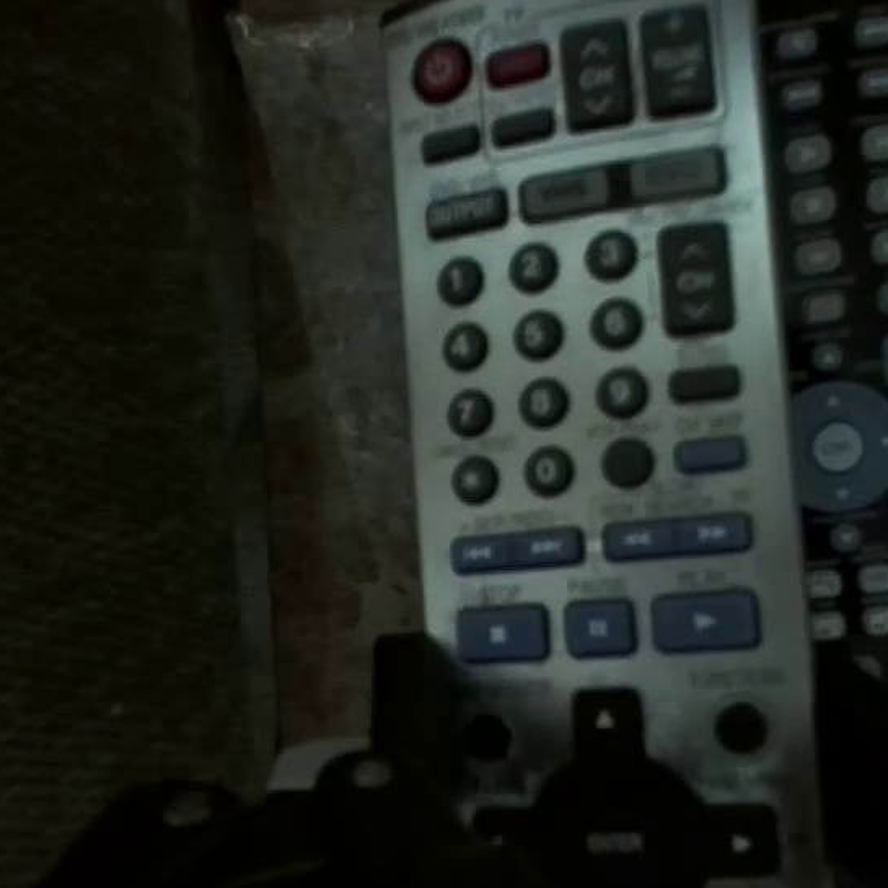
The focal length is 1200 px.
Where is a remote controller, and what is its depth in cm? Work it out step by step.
Pixel: (589, 253)
Endpoints: (415, 483), (790, 456)
Apparent span = √((790 - 415)² + (483 - 456)²) = 376 px
True span ≈ 4.8 cm
Distance = focal length · true span / apparent span = 1200 · 4.8 / 376 = 15.3 cm
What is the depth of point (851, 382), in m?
0.23
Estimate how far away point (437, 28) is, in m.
0.16
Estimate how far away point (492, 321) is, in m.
0.16
